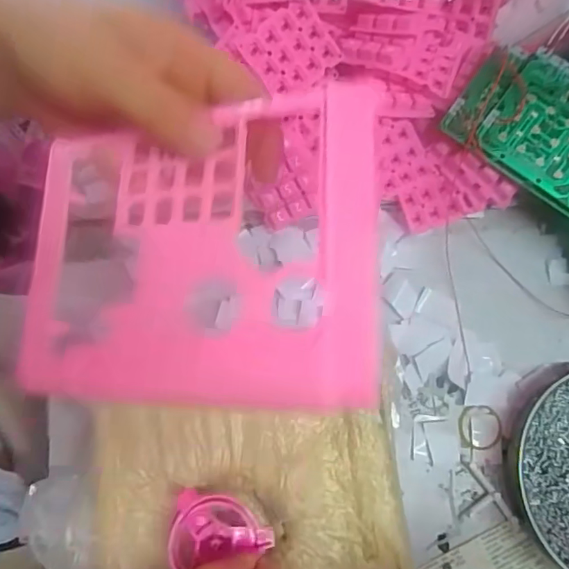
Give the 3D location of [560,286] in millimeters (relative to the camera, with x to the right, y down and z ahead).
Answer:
(201, 2, 360)

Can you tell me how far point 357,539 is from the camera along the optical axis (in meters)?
0.28

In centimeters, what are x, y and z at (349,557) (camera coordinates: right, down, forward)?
(3.7, 15.7, 27.9)

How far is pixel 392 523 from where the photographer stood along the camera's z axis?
0.29 metres

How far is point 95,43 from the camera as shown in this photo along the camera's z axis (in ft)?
0.66

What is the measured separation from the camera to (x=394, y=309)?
0.34 metres

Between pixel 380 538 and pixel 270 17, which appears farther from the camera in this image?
pixel 270 17

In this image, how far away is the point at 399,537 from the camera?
0.28 metres

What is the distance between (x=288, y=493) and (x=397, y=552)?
0.07 meters

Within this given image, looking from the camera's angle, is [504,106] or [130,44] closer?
[130,44]

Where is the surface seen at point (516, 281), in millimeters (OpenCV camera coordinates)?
(170, -1, 362)

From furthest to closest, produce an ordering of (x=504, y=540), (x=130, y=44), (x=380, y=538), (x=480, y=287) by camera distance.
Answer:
(x=480, y=287)
(x=504, y=540)
(x=380, y=538)
(x=130, y=44)

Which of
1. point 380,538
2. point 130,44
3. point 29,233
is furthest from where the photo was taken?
point 29,233

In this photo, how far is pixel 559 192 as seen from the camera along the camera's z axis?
0.32 meters

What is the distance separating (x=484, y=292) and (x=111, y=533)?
11.42 inches

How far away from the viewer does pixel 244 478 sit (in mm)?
286

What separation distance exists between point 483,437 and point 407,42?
0.877 ft

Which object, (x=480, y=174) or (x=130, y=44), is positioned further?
(x=480, y=174)

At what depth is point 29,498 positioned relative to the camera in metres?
0.27

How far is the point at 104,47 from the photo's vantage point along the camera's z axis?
0.20m

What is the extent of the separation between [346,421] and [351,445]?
0.01 meters

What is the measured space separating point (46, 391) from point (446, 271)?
27.2 centimetres

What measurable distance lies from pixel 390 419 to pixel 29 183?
919mm
